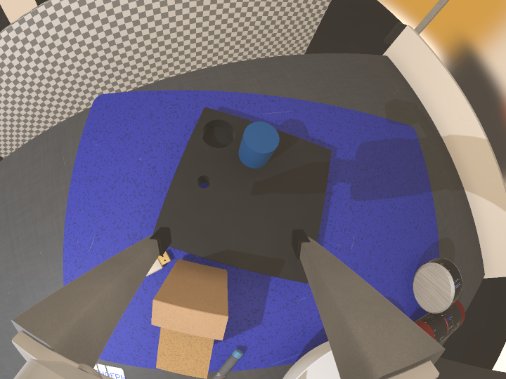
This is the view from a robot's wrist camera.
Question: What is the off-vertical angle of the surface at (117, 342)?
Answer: approximately 90 deg

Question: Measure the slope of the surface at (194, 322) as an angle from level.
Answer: approximately 18 deg

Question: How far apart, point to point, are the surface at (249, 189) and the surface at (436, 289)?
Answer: approximately 0.311 m

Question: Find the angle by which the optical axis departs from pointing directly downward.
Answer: approximately 19 deg

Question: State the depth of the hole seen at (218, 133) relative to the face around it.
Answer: approximately 0.017 m

